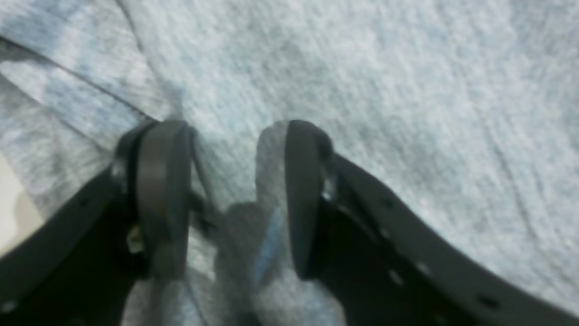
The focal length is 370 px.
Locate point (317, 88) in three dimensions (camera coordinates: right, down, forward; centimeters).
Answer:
(0.8, -2.3, 11.6)

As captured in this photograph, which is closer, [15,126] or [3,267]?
[3,267]

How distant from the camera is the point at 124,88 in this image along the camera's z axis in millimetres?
106

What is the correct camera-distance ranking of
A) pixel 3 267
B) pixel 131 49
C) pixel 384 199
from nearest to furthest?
1. pixel 3 267
2. pixel 384 199
3. pixel 131 49

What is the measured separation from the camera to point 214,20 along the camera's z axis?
4.51 inches

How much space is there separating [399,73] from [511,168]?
1.97 inches

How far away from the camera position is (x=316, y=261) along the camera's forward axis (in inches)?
3.68

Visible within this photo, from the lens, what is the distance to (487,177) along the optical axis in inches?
5.00

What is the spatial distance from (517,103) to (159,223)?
0.119 metres

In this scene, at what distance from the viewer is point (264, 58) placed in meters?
0.116

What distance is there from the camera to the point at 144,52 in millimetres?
112

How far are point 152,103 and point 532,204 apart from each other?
128 millimetres

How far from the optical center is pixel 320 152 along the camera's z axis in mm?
89

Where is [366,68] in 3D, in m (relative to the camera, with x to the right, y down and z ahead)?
(0.023, -0.029, 0.117)

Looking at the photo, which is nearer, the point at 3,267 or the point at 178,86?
the point at 3,267

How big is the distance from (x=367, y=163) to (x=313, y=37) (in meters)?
0.041

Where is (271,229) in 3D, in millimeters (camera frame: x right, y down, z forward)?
(-6, 20, 110)

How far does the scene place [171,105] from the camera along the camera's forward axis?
0.108m

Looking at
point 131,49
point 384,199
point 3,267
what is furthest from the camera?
point 131,49

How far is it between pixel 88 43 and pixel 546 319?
12.5cm

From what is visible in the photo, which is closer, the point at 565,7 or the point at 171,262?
the point at 171,262

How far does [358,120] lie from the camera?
117 mm

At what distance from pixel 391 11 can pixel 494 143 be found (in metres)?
0.054
